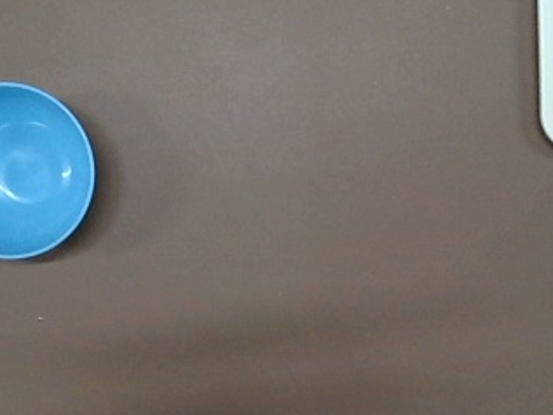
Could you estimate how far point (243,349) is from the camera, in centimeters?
Roughly 56.8 cm.
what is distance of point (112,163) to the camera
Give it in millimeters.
Roughly 558 mm.
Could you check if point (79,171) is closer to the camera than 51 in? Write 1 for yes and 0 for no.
1
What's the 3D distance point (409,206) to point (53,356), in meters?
Roughly 0.327 m.
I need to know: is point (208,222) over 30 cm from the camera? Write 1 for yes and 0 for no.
1
